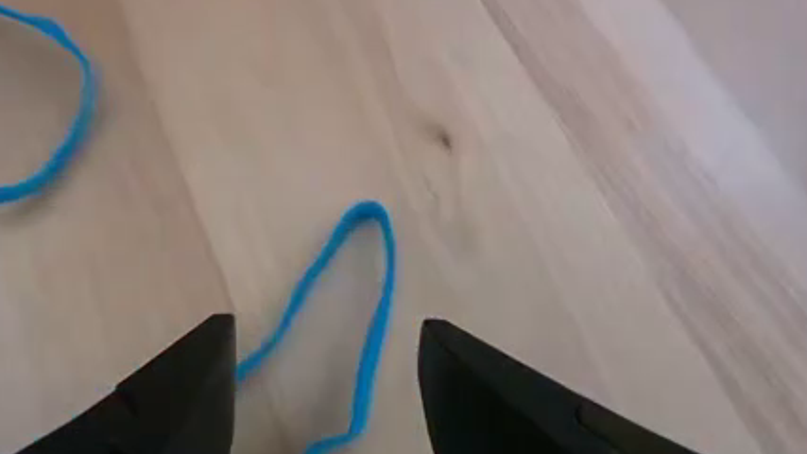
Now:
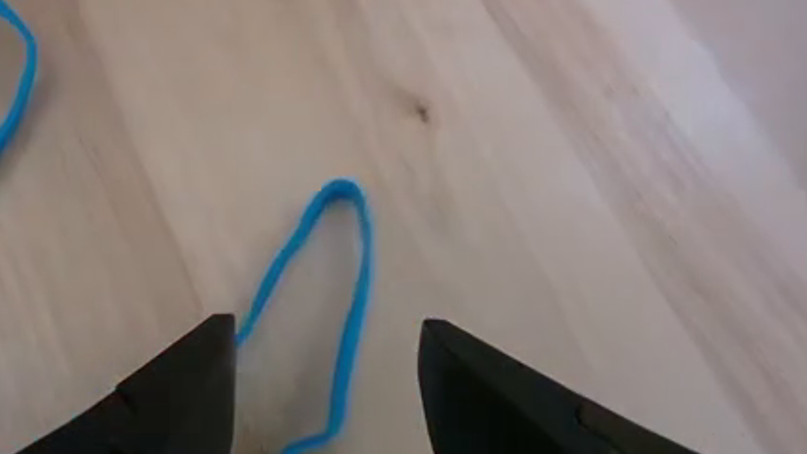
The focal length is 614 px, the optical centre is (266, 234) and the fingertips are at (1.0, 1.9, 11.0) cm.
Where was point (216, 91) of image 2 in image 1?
[254, 118]
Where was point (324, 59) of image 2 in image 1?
[354, 90]
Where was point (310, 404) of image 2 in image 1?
[334, 406]
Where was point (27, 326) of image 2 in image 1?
[78, 328]
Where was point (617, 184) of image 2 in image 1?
[633, 210]
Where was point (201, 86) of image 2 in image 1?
[240, 113]
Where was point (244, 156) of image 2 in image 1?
[279, 177]
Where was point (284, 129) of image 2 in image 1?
[316, 153]
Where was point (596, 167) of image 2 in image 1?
[612, 194]
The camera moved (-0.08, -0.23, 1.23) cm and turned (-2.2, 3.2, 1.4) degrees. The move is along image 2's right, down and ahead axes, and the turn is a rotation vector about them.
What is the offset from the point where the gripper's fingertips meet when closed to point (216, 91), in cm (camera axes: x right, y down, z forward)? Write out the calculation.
In image 1: (254, 118)
Lens distortion: small
Corrected for the turn = (254, 118) rotated by (2.2, -3.2, -1.4) degrees = (216, 94)
Parallax in y = 94 - 91 = 3 px, too small to triangulate
Estimated depth ≈ 15.1 cm
Right of the camera = (x - centre x) · depth / focal length = (216 - 266) · 15.1 / 614 = -1.2 cm
Down from the camera = (y - centre y) · depth / focal length = (91 - 234) · 15.1 / 614 = -3.5 cm
From the fingertips = (right, down, depth) - fingertips = (-1.2, -3.5, 15.1) - (1.0, 1.9, 11.0) = (-2.2, -5.4, 4.1) cm
Is that point where the fingertips would close? no
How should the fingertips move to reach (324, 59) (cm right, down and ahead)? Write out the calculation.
In image 1: (354, 90)
Lens distortion: small
Corrected for the turn = (354, 90) rotated by (2.2, -3.2, -1.4) degrees = (316, 64)
Parallax in x = 316 - 324 = -8 px, too small to triangulate
Estimated depth ≈ 15.6 cm
Right of the camera = (x - centre x) · depth / focal length = (324 - 266) · 15.6 / 614 = 1.5 cm
Down from the camera = (y - centre y) · depth / focal length = (59 - 234) · 15.6 / 614 = -4.4 cm
From the fingertips = (right, down, depth) - fingertips = (1.5, -4.4, 15.6) - (1.0, 1.9, 11.0) = (0.5, -6.3, 4.6) cm
Is that point where the fingertips would close? no
